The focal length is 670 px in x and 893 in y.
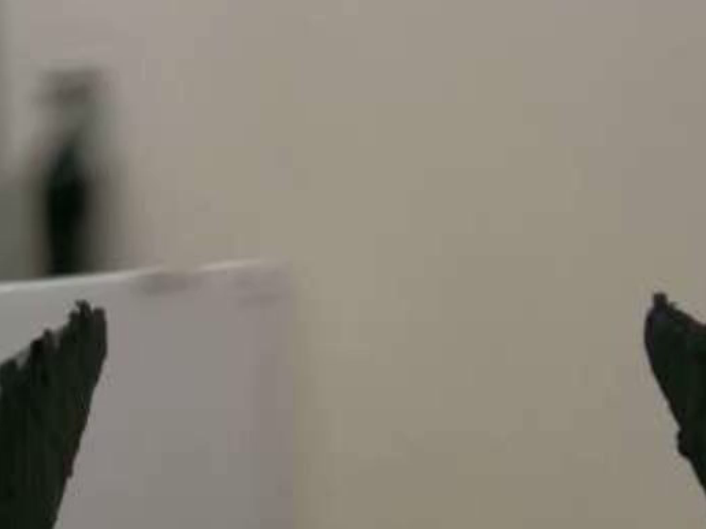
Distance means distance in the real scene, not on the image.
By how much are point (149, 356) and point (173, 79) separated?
1.222ft

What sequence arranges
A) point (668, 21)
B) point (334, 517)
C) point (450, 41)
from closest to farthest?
point (668, 21)
point (450, 41)
point (334, 517)

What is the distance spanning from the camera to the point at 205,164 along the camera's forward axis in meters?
0.983

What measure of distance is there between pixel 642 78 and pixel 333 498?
52.1 cm

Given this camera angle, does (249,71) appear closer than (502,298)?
No

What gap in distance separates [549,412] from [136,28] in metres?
0.796

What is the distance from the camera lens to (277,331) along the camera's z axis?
0.905m

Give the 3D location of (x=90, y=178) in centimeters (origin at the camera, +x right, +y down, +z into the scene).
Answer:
(-48.8, -11.9, 123.2)

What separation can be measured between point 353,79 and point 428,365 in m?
0.257

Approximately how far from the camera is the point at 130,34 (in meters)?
1.091

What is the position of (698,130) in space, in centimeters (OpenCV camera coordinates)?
(26.7, -7.7, 53.4)

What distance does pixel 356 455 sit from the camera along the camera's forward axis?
2.688 feet

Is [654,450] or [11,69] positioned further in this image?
[11,69]

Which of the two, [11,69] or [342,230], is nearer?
[342,230]

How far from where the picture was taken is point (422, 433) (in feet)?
2.447

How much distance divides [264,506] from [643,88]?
65.2 cm

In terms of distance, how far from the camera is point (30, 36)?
134.8 centimetres

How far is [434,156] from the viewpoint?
2.316 feet

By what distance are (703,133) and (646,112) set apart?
1.80 inches

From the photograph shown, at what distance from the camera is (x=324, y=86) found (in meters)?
0.804

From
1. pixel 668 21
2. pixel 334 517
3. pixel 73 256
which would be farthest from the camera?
pixel 73 256

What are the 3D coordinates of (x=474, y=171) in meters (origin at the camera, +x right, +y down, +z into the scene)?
(0.119, -0.068, 0.675)

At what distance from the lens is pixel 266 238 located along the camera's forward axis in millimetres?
902
